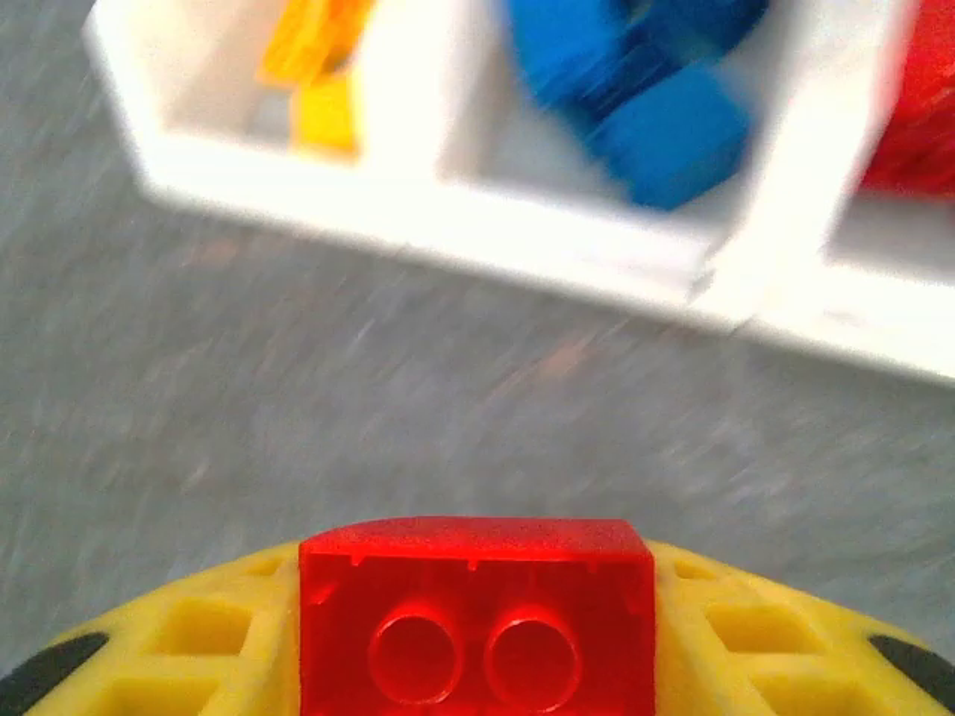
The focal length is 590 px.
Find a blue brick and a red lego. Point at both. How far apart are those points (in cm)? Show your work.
Blue brick: pixel (672, 142), depth ~ 19.5 cm
Red lego: pixel (439, 615), depth ~ 7.6 cm
Gap in the image plane ~ 12.5 cm
Depth gap = 19.5 - 7.6 = 11.9 cm
Straight-line distance = sqrt(gap in the image plane**2 + depth gap**2) = sqrt(12.5**2 + 11.9**2) = 17.3 cm
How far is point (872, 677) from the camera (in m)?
0.056
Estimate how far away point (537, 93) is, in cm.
20.0
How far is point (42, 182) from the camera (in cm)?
30.2
